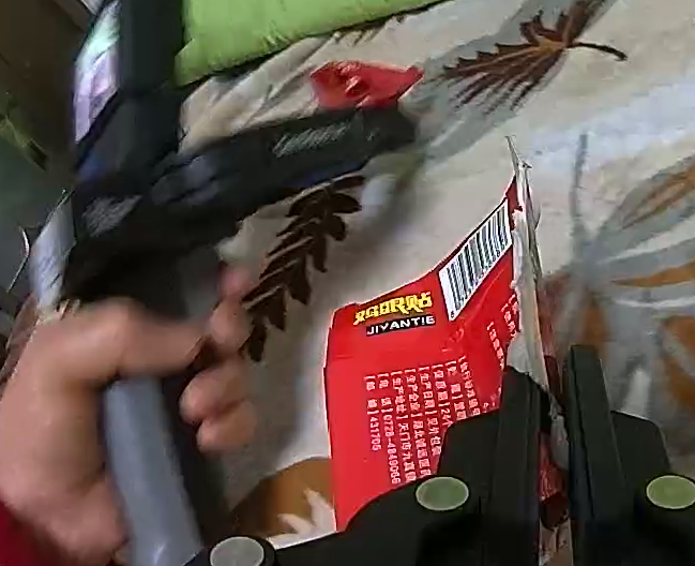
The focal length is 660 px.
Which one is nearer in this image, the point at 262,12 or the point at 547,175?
the point at 547,175

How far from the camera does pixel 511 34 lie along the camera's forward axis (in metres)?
0.364

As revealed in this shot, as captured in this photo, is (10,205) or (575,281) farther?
(10,205)

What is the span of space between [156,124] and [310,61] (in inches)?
13.52

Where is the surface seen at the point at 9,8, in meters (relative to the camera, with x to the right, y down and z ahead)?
(-0.674, -0.464, 1.049)

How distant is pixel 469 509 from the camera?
0.262ft

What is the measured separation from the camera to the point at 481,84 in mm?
353

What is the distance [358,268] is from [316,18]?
0.929 ft

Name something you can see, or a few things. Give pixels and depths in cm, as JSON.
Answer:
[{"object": "flat red snack packet", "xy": [434, 362], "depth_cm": 15.2}]

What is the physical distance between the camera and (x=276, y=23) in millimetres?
547

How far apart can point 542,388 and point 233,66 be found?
60.2cm

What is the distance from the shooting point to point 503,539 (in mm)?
77

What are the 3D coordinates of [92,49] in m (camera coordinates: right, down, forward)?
(-0.111, -0.089, 0.247)

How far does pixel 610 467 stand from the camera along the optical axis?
83 millimetres

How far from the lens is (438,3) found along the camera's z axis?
0.461 m

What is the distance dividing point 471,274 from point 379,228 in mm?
184

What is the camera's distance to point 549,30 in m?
0.339

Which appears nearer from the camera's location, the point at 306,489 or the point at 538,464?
the point at 538,464
